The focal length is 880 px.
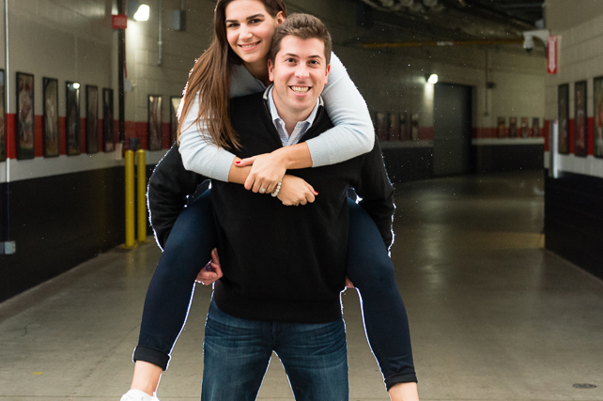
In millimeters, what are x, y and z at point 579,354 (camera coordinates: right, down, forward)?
(1538, 853, 4939)

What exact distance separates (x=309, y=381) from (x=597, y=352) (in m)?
3.35

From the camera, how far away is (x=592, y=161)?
26.0 feet

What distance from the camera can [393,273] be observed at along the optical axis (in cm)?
195

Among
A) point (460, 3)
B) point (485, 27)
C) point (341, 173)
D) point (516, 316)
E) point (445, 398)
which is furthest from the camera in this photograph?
point (485, 27)

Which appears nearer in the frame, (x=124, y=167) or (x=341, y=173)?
(x=341, y=173)

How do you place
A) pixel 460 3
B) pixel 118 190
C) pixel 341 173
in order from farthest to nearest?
pixel 460 3
pixel 118 190
pixel 341 173

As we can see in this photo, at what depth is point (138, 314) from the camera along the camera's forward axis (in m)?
5.96

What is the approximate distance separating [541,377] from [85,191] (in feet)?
17.1

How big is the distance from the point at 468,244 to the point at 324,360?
7.75 m

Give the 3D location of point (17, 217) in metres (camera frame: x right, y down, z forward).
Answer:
(-2.16, 0.13, 6.65)

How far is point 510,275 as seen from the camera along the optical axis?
24.9 feet

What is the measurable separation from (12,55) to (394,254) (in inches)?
164

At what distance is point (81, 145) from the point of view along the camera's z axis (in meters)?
8.30

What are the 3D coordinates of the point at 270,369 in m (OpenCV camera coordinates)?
(-0.16, 0.90, 4.72)

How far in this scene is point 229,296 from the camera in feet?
6.77

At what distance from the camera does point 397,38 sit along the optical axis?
19676 millimetres

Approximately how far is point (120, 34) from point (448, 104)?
49.4 feet

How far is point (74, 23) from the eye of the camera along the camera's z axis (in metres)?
8.01

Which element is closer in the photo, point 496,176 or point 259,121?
point 259,121

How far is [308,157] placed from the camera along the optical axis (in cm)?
187

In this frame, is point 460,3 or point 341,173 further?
point 460,3

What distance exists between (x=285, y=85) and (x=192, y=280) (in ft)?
1.57
